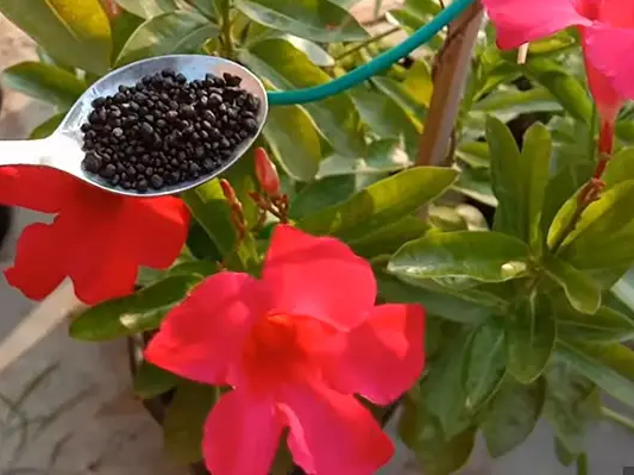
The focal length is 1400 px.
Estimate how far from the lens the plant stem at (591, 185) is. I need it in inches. approximately 18.2 inches
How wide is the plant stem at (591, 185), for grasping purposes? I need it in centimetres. approximately 0.5 centimetres
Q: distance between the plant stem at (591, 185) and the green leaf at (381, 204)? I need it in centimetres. approximately 7.7 centimetres
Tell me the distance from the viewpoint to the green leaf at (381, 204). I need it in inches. approximately 19.8 inches
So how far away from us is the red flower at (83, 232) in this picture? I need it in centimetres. approximately 48.6 centimetres
